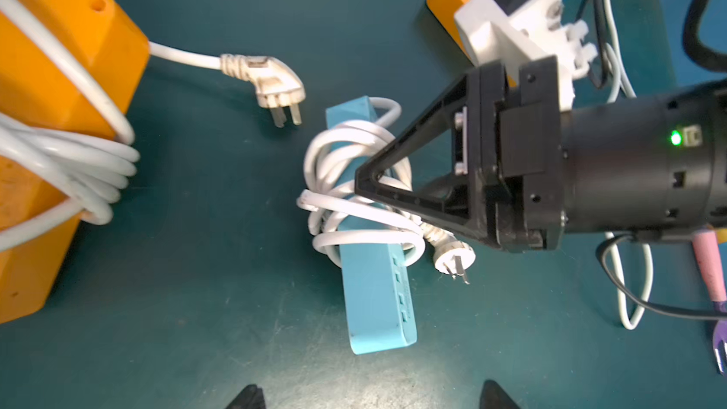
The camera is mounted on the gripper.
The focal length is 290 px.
<question>How far is the power strip at pixel (378,300) displaced sideways from the gripper fingers? [centimeters]</question>
<answer>0.4 cm right</answer>
